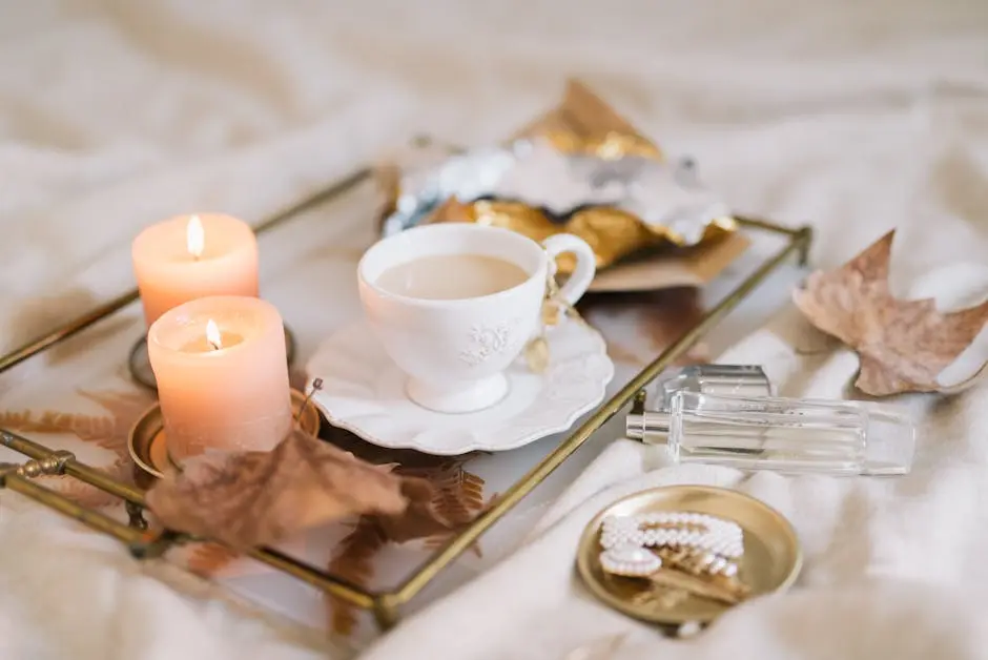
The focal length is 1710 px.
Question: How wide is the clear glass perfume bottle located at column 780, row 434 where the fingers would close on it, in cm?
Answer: 3.3 centimeters

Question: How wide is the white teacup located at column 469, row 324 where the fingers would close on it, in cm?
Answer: 8.7 centimeters

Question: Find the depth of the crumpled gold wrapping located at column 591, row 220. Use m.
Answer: 0.953 meters

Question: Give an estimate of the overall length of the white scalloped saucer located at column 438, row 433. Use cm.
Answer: 14.0 centimeters

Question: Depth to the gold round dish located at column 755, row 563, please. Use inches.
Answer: 28.7 inches

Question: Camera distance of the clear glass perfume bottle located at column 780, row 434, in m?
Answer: 0.789 meters

